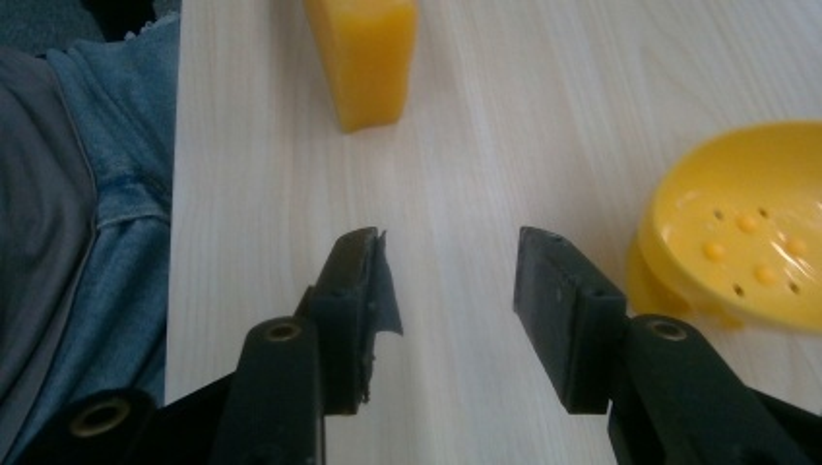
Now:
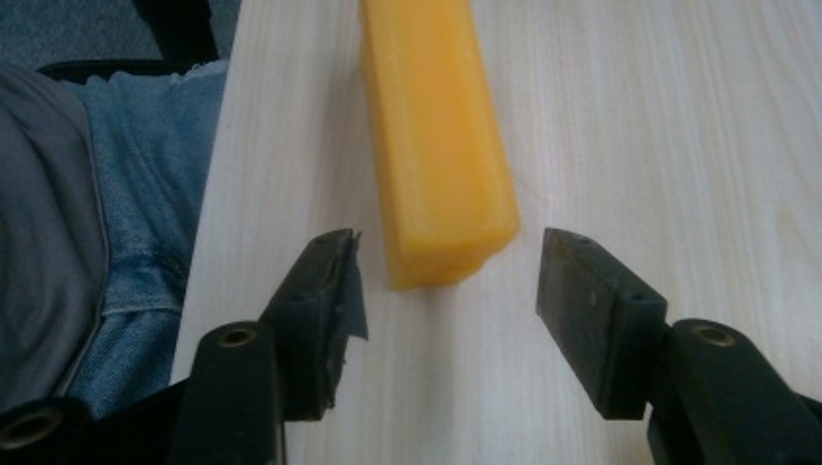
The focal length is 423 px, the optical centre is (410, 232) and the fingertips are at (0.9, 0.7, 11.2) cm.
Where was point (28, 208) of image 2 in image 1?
[16, 139]
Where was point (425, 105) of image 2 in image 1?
out of view
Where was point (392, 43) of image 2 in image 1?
out of view
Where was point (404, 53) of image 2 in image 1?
out of view
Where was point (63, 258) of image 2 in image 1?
[55, 178]
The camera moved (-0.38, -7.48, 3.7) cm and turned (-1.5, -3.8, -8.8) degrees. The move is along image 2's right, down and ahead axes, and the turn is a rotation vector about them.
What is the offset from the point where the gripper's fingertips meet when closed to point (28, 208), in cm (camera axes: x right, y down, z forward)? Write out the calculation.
Match in image 1: (16, 139)
Lens distortion: small
Corrected for the turn = (16, 139) rotated by (1.5, 3.8, 8.8) degrees = (81, 78)
Disparity in y = 78 - 208 = -130 px
Pixels from centre = 78 - 232 = -154 px
Depth = (focal length * move down - pixels from centre * move ahead) / disparity = (423 * (-7.48) - (-154) * 3.7) / (-130) = (-3164.04 - (-569.8)) / (-130) = -2594.24 / (-130) = 20.0 cm
Right of the camera: about -18.3 cm
Down from the camera: about -1.1 cm
From the fingertips = (right, down, depth) - fingertips = (-18.3, -1.1, 20.0) - (0.9, 0.7, 11.2) = (-19.2, -1.8, 8.8) cm
Between the fingers? no
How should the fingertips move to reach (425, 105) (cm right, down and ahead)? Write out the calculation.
Match in image 1: out of view, so can't triangulate
Depth: about 11.9 cm
Right of the camera = (x - centre x) * depth / focal length = (425 - 410) * 11.9 / 423 = 0.4 cm
Down from the camera = (y - centre y) * depth / focal length = (105 - 232) * 11.9 / 423 = -3.6 cm
From the fingertips = (right, down, depth) - fingertips = (0.4, -3.6, 11.9) - (0.9, 0.7, 11.2) = (-0.5, -4.3, 0.7) cm
Between the fingers? no
